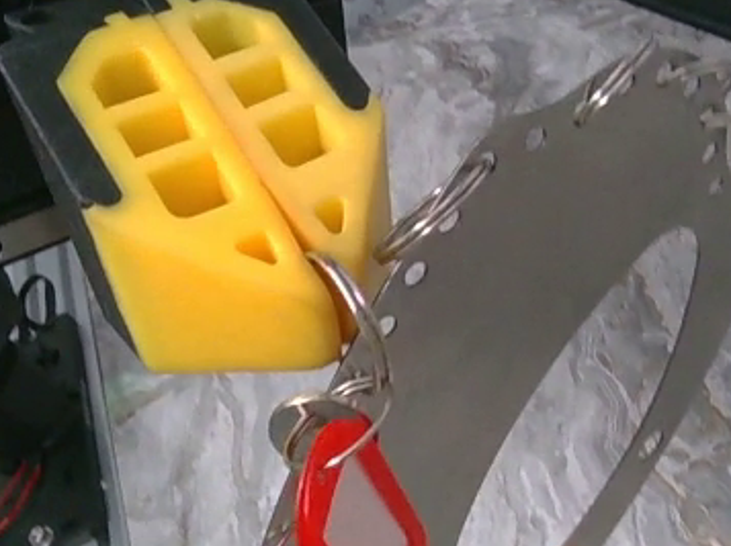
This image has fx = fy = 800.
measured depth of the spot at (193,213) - 12.6 cm
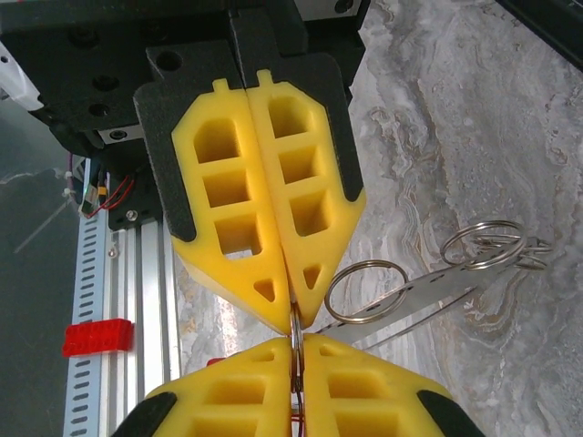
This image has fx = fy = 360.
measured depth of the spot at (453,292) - 32.3 cm
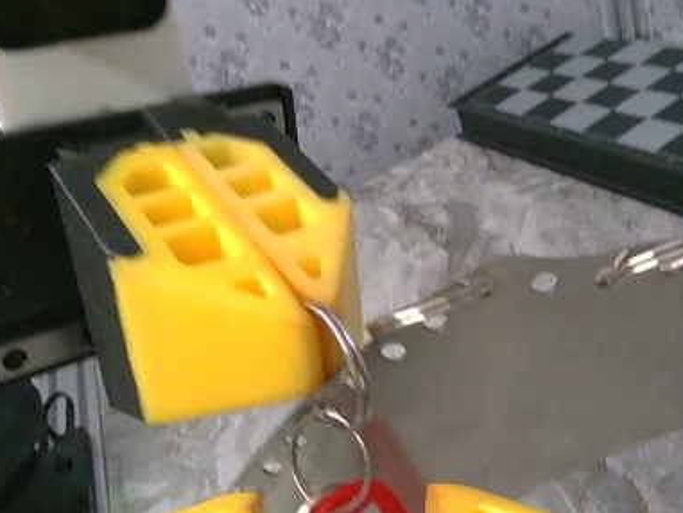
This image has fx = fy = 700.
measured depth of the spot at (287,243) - 13.1 cm
